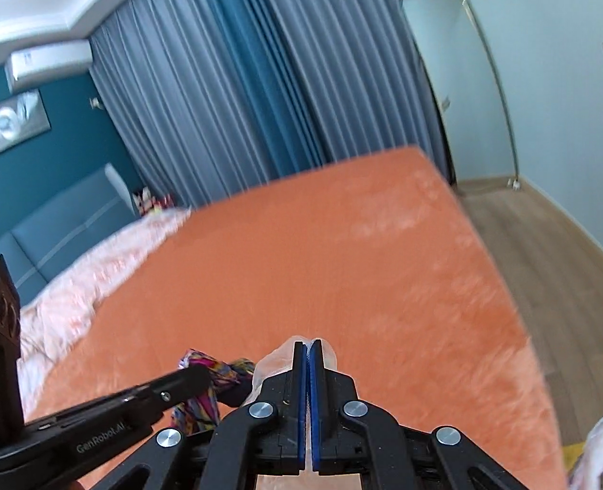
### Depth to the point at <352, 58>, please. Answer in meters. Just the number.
1.590

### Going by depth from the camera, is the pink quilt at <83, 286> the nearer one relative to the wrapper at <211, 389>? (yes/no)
No.

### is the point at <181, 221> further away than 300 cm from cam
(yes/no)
No.

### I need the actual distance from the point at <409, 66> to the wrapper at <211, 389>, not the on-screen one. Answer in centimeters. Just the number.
199.0

